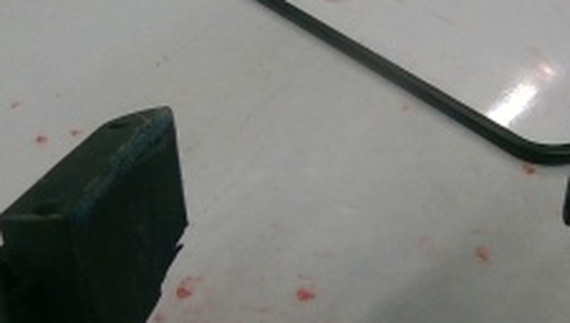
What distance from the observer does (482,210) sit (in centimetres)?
13.8

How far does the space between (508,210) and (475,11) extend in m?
0.075

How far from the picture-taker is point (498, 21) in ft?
0.564

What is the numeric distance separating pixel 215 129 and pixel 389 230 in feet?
0.218

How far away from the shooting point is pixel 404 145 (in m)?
0.156

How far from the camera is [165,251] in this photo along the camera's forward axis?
0.325 ft

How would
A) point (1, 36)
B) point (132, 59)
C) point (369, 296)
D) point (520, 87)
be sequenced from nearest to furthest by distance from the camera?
point (369, 296) < point (520, 87) < point (132, 59) < point (1, 36)

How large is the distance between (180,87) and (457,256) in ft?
0.361

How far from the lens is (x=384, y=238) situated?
0.461 ft

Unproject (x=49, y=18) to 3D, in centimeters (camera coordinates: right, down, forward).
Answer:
(-9.4, -5.8, 23.5)

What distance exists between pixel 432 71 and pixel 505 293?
73 millimetres

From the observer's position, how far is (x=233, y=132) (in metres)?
0.175

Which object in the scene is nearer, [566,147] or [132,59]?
[566,147]

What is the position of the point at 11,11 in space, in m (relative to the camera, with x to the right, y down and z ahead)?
(-0.113, -0.063, 0.245)

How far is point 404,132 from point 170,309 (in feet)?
0.265

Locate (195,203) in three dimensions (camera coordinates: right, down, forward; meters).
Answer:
(-0.025, 0.012, 0.162)

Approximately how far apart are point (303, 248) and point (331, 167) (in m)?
0.026

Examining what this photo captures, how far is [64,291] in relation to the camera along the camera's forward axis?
0.243 feet

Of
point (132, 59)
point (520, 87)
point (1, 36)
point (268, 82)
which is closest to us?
point (520, 87)

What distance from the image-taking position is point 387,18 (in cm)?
18.4

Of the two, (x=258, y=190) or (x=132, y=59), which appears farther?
(x=132, y=59)

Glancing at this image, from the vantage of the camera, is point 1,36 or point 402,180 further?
point 1,36

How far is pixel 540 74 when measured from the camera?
155mm
